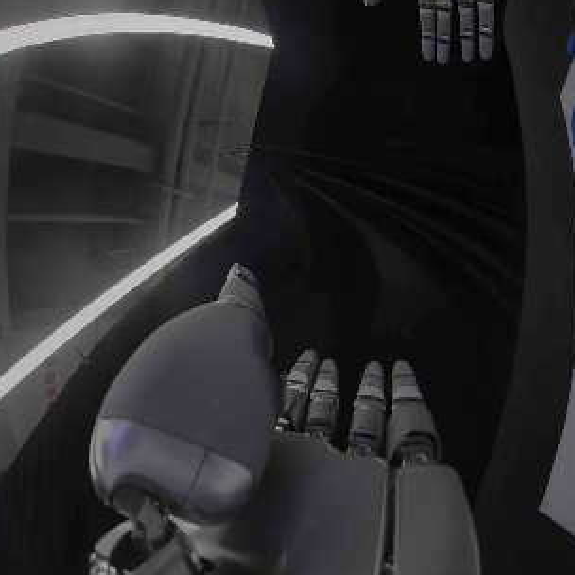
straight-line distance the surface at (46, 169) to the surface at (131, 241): 86.4 cm.
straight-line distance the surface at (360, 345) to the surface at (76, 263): 204.7 cm.
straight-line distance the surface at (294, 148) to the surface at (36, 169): 168.4 cm.
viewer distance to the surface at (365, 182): 97.1 cm.
